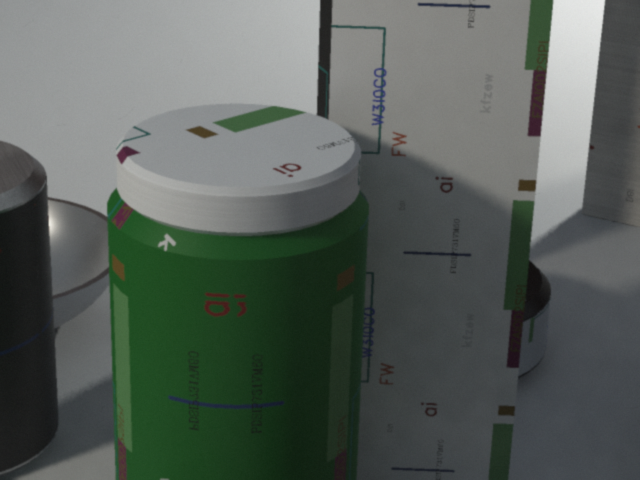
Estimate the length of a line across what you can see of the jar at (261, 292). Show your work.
Actual size ≈ 7.7 cm
Opposite edges: (110, 292), (364, 292)
Apparent size = 364 - 110 = 254 px
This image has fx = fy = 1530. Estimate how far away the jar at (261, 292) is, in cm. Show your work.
Depth = focal length * actual size / apparent size = 1530 * 7.7 / 254 = 46.4 cm
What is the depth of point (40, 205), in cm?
53.3
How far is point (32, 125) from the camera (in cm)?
88.7
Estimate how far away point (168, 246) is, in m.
0.434
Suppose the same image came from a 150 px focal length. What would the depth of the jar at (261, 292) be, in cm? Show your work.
Depth = focal length * actual size / apparent size = 150 * 7.7 / 254 = 4.5 cm
